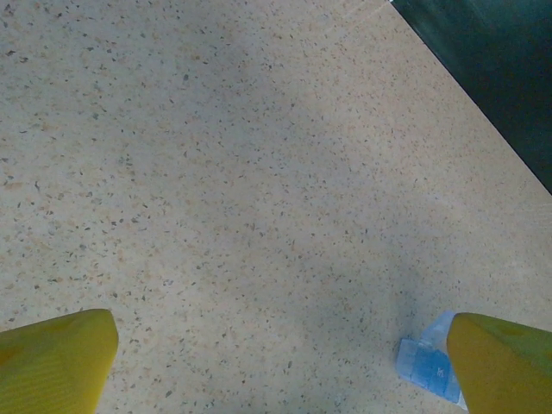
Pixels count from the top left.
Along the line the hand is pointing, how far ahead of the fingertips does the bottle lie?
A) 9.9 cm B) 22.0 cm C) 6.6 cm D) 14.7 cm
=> D
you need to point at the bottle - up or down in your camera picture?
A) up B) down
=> B
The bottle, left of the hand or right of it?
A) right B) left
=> A
